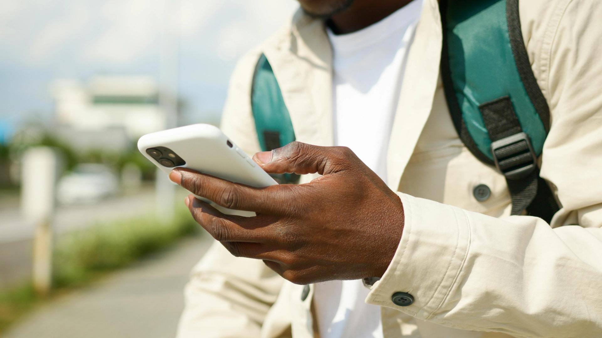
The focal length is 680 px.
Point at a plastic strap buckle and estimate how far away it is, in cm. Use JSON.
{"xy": [514, 156], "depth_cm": 64.2}
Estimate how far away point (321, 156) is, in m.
0.560
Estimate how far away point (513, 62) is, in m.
0.643
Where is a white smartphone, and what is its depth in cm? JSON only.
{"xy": [203, 154], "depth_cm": 55.1}
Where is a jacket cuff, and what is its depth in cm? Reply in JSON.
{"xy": [424, 257], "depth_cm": 56.2}
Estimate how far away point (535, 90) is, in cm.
63.6
